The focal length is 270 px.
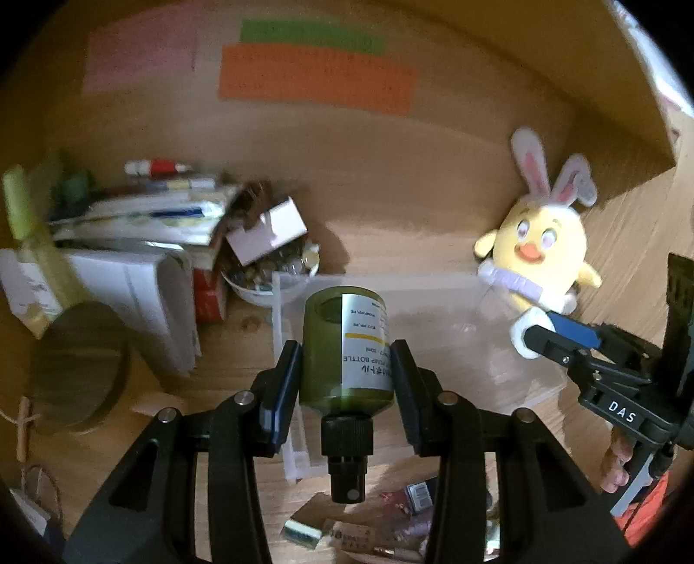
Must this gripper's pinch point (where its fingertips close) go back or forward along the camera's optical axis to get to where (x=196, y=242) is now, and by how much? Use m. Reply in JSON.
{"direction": "forward", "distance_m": 0.029}

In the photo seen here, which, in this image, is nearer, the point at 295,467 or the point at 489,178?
the point at 295,467

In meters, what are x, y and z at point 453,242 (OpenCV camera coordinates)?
(0.176, -0.062, 0.410)

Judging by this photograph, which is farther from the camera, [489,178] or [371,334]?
[489,178]

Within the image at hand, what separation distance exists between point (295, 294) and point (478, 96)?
328mm

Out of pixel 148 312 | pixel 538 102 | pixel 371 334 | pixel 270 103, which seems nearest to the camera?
pixel 371 334

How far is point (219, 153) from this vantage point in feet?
0.785

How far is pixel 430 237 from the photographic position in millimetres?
392

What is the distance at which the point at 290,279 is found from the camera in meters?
0.229

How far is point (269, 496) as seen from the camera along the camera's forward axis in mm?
150

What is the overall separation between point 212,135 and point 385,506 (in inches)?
15.08

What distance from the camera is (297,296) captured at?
0.802 ft

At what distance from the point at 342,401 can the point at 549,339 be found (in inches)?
6.00

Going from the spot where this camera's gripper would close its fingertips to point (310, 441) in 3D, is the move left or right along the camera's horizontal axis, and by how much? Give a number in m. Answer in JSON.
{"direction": "left", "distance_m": 0.030}

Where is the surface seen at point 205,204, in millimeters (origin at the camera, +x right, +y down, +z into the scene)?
(-108, -58, 177)

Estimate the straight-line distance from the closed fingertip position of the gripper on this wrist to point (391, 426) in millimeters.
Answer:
135

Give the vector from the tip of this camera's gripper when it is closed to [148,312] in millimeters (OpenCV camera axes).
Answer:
(-139, -12, 19)

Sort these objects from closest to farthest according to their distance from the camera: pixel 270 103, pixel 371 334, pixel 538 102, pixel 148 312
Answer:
pixel 371 334
pixel 148 312
pixel 270 103
pixel 538 102

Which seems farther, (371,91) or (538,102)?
(538,102)

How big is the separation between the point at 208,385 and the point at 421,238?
1.117ft

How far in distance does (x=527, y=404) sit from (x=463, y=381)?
9.8 centimetres

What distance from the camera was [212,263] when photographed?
0.693 feet

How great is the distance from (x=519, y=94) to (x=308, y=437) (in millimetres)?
484

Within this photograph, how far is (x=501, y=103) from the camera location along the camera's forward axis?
0.257 meters

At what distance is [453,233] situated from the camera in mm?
397

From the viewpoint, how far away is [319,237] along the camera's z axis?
345 millimetres

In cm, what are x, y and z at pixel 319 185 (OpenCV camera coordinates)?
(-3.1, -11.2, 29.8)
